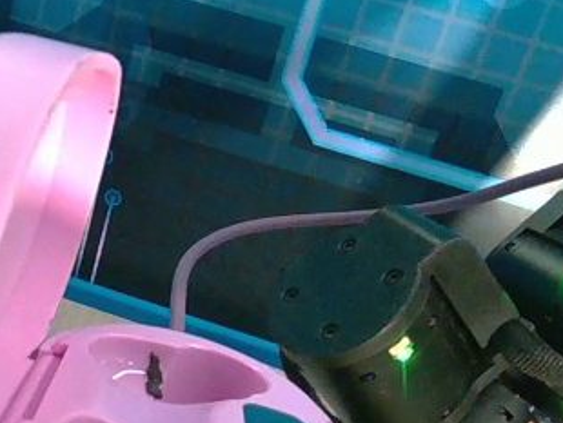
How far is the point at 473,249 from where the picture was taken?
0.239 metres

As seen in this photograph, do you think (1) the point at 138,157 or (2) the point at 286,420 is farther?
(1) the point at 138,157

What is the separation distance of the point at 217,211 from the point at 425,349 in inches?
19.36

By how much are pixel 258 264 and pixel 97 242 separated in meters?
0.170

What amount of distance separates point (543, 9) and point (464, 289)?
1.623ft

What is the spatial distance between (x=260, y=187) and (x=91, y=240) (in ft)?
0.607

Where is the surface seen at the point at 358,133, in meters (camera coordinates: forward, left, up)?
(0.690, -0.070, 0.073)

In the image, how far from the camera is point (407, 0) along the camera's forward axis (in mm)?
664

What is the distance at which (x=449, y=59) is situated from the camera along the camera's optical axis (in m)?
0.674

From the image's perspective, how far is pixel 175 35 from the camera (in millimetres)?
676

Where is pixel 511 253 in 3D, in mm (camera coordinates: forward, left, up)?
(314, -95, -18)

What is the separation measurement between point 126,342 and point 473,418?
0.702 ft

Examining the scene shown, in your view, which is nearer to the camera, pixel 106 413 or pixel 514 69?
pixel 106 413

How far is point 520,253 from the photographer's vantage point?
31.1 centimetres

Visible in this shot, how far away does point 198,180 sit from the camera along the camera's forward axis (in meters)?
0.705

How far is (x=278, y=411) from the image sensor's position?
3.25 inches

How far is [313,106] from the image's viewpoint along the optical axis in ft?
2.251

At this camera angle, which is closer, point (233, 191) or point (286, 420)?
point (286, 420)

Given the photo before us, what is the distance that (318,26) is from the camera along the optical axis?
0.671m

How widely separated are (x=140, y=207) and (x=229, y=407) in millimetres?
650

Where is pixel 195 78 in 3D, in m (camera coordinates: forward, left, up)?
(0.684, 0.084, 0.127)
